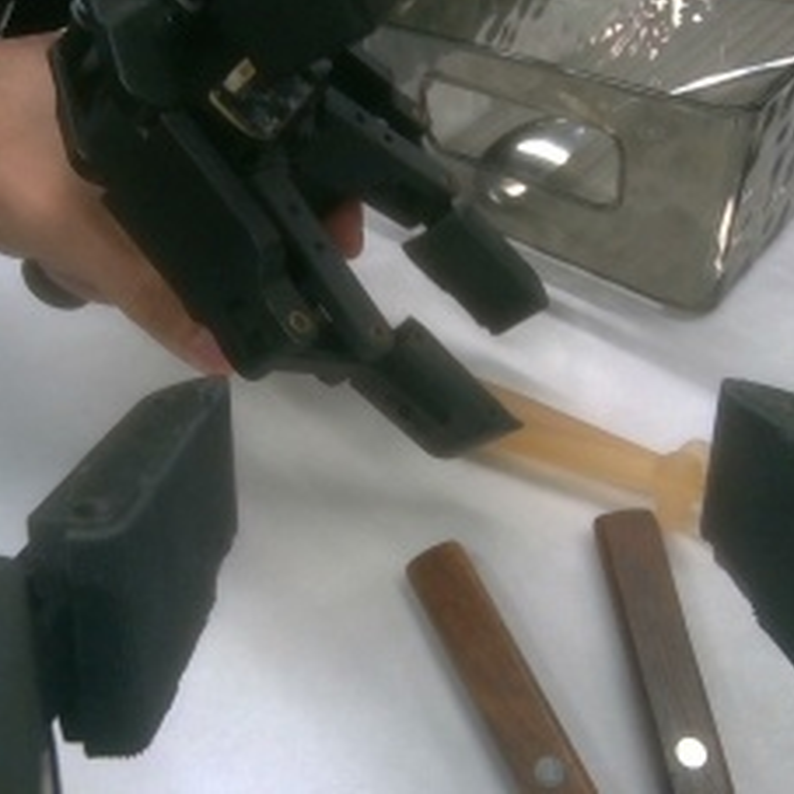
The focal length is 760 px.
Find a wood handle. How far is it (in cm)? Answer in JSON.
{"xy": [533, 743], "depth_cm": 16.2}
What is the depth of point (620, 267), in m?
0.26
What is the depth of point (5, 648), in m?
0.06
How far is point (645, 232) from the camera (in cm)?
24.5
